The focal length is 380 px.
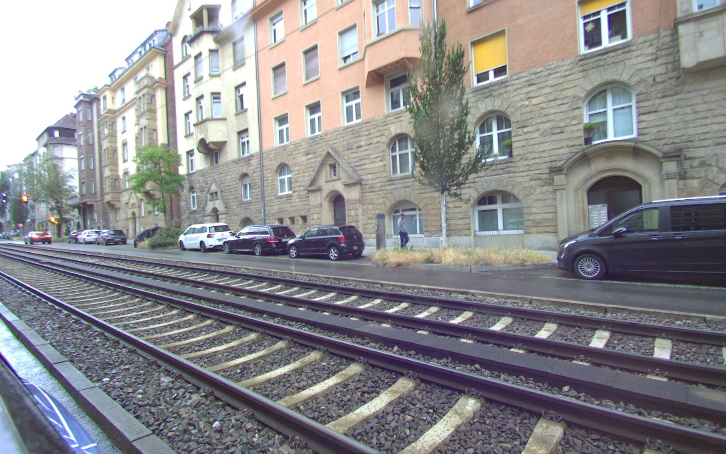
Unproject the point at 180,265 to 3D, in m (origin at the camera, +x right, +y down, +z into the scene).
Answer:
(-7.16, 1.56, 15.31)

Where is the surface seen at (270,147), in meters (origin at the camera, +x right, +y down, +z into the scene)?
(-5.86, -5.15, 25.57)

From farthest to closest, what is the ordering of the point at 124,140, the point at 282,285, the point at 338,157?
the point at 124,140 > the point at 338,157 > the point at 282,285

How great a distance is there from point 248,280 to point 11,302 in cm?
520

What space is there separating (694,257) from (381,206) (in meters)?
13.0

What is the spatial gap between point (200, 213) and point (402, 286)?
27.8m

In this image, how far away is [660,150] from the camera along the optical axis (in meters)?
11.9

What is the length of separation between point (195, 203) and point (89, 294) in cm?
2509

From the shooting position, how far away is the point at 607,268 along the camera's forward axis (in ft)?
30.0

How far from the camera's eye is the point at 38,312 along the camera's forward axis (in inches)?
276

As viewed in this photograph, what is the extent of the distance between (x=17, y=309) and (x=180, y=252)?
18252 millimetres

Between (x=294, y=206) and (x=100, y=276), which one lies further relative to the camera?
(x=294, y=206)

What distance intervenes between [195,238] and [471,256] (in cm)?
1707

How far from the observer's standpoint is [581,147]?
13.6m

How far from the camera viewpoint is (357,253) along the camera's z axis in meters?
16.2

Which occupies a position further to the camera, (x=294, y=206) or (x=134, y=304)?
(x=294, y=206)

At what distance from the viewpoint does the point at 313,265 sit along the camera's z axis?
14.5m

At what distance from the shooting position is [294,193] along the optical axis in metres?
24.0

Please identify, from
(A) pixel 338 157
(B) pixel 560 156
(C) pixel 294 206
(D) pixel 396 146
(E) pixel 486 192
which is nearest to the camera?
(B) pixel 560 156

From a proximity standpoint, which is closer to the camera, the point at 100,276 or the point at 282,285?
the point at 282,285

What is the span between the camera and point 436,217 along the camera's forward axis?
1749 centimetres

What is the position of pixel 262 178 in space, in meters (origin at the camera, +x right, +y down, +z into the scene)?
(-6.61, -3.20, 26.15)

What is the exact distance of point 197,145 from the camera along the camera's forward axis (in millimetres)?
30237
